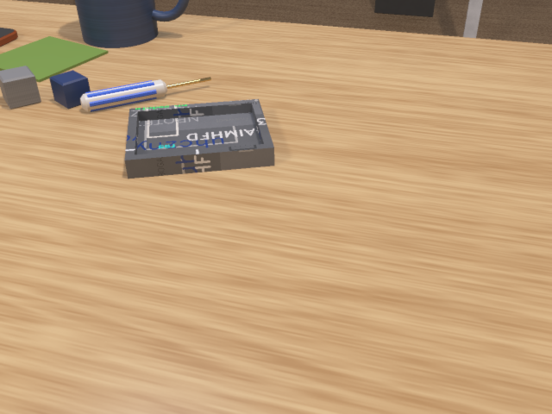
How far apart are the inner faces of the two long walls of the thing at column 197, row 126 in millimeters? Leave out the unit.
66
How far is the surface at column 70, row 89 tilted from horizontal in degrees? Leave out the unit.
90
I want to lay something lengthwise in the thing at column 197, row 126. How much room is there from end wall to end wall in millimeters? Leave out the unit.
85
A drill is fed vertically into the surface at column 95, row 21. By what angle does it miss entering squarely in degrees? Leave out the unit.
89
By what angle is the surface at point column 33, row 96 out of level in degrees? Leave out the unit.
90
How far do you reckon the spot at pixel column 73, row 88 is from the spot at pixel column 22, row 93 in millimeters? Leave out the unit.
42
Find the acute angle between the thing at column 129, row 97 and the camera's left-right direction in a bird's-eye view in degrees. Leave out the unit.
26
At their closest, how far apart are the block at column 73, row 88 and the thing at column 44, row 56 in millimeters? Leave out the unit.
47
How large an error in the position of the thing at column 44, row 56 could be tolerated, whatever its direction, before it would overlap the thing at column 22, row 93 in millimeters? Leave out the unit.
22
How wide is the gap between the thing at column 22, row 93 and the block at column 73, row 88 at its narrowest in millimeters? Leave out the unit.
10
